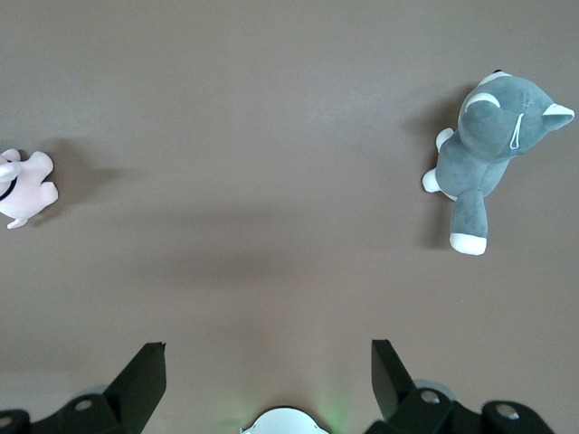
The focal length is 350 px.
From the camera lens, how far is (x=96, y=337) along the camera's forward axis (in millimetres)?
700

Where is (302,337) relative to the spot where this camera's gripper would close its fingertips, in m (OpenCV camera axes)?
(0.032, 0.176, 0.527)

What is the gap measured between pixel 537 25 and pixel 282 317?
0.673 metres

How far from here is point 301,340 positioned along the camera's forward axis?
0.692 meters

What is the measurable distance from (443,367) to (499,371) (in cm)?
11.3

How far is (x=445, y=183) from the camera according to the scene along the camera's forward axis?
0.575 m

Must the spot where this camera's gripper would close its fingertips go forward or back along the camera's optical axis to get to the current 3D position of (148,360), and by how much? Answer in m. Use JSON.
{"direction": "back", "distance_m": 0.031}

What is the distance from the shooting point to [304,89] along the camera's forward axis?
600 millimetres

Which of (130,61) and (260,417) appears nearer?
(130,61)

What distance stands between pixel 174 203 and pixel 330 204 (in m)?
0.287

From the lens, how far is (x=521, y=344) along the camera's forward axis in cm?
68.4

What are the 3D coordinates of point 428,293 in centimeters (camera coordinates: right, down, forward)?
(26.2, 14.4, 66.8)

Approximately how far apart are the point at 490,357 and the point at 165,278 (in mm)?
661

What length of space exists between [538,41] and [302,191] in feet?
1.526

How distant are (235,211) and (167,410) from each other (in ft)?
1.486

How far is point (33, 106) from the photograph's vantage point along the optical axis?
24.17 inches

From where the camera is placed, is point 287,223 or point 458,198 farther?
point 287,223

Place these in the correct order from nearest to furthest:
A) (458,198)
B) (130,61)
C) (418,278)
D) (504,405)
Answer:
(504,405) → (458,198) → (130,61) → (418,278)

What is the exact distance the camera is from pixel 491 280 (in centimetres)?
66.0

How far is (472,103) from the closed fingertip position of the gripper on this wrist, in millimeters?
445

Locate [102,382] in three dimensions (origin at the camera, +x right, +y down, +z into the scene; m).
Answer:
(-0.392, 0.342, 0.720)

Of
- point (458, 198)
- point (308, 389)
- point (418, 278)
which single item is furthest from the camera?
point (308, 389)

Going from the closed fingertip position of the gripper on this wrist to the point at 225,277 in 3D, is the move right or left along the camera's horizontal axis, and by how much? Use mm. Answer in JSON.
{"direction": "left", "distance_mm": 115}

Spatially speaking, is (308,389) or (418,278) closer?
(418,278)

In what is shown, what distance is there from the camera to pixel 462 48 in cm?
58.2

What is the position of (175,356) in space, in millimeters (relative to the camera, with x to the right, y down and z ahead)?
(-234, 280, 704)

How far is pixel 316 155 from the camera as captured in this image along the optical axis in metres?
0.622
